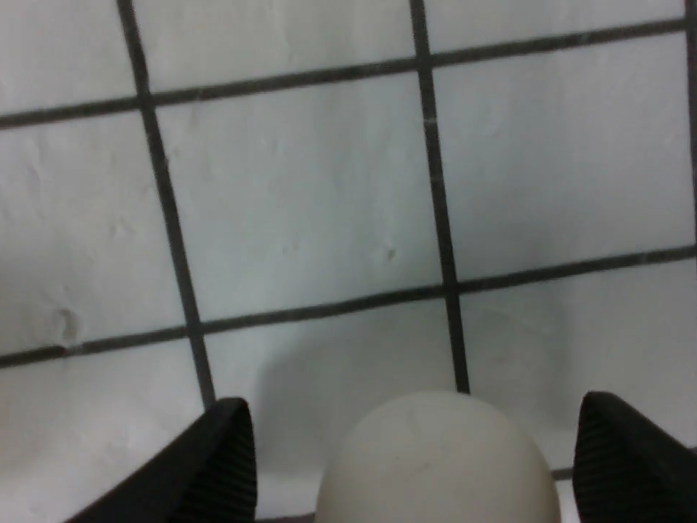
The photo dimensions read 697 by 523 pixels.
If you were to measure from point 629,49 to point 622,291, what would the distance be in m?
0.043

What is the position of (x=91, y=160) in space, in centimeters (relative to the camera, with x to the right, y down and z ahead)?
(-4.3, -1.7, 11.6)

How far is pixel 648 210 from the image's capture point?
0.118m

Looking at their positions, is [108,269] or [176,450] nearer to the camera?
[176,450]

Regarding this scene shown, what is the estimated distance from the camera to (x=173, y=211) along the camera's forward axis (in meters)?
0.118

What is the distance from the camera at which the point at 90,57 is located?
0.113m

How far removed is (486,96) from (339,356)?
0.054m

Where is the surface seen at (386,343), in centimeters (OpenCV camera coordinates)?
(0.7, 1.5, 12.2)

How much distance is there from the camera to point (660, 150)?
116mm

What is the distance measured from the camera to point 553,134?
11.6 centimetres

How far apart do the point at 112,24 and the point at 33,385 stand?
6.4 cm

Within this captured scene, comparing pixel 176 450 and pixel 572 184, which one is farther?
pixel 572 184

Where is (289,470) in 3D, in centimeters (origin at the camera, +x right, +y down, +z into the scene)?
(-1.1, 4.0, 12.5)

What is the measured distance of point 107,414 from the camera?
12.3cm

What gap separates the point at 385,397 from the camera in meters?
0.123

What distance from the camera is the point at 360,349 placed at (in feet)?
0.399

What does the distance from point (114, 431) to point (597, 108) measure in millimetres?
105

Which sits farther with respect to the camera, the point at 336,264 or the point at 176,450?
the point at 336,264

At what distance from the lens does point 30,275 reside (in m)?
0.119

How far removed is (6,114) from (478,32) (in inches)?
3.16
